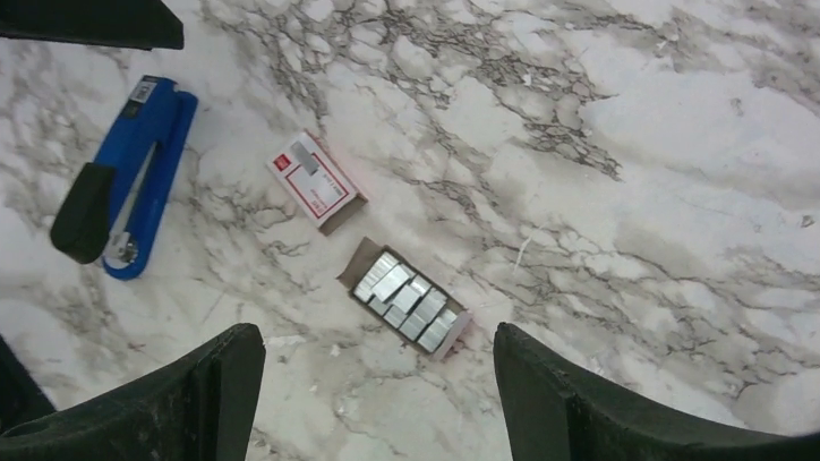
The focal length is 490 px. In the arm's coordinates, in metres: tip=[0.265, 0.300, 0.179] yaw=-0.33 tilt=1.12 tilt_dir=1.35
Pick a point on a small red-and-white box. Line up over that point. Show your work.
Small red-and-white box: pixel (325, 194)
Spot straight below the gripper: (445, 363)
Offset right in the image ≈ -0.074 m
Offset up in the image ≈ 0.110 m
Image right, in the arm's axes = (cos(yaw), sin(yaw)) = (cos(-0.33), sin(-0.33)) = (0.946, -0.324)
Image up, in the arm's axes = (-sin(yaw), cos(yaw)) = (0.324, 0.946)
Move = offset right × image right + offset up × image up = -0.074 × (0.946, -0.324) + 0.110 × (0.324, 0.946) = (-0.034, 0.128) m
Target = tip + move = (0.265, 0.300) + (-0.034, 0.128) = (0.231, 0.428) m
Distance to move = √((-0.034)² + 0.128²) = 0.132 m
Lined up before the move (within 0.02 m)? 0.132 ≥ 0.02, so no
